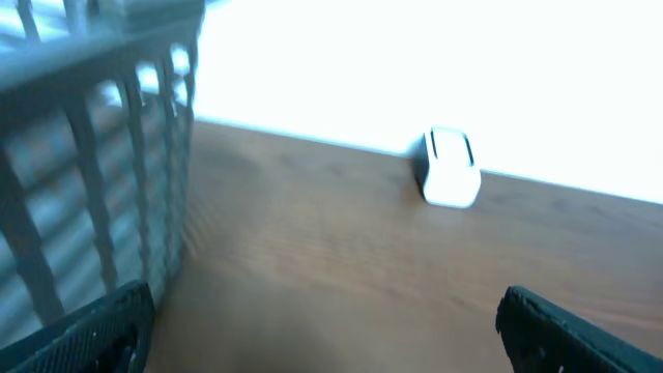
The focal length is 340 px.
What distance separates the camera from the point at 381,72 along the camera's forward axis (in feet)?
1.896

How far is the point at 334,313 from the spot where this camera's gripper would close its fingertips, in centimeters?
26.9

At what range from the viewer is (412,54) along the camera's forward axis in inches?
22.14

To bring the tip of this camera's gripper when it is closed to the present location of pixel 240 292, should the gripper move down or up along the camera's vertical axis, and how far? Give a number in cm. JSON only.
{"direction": "down", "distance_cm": 7.4}

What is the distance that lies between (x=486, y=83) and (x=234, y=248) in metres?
0.507

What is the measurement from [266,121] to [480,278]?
44.0 centimetres

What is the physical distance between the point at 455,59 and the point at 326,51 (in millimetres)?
219

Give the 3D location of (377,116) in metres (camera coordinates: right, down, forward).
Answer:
(0.082, -0.132, 0.627)

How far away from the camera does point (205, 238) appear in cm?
38.8

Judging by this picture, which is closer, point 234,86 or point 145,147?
point 145,147

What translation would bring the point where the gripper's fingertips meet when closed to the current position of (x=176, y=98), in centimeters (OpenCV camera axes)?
(-9.4, -8.7, 10.6)

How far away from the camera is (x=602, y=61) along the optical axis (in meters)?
0.581

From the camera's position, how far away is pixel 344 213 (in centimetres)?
47.7

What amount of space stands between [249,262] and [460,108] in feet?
1.547

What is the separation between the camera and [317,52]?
0.557m

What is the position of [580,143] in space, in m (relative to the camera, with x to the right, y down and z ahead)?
(0.502, -0.089, 0.677)

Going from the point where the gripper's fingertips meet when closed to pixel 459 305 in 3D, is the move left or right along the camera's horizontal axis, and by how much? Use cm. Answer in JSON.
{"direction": "right", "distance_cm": 14.8}

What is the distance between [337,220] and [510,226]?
297 mm

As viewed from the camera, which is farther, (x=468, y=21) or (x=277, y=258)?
(x=468, y=21)

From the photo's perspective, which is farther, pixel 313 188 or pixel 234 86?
pixel 234 86

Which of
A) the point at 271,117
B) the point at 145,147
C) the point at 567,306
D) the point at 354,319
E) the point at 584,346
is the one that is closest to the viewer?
the point at 584,346

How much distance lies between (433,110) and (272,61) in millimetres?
301

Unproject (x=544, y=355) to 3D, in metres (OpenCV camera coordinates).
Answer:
(0.045, 0.036, 0.071)

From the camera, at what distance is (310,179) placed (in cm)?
52.6

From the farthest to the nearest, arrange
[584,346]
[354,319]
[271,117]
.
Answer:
[271,117] → [354,319] → [584,346]

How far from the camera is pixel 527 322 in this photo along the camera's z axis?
0.254ft

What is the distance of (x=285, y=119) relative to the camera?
0.625m
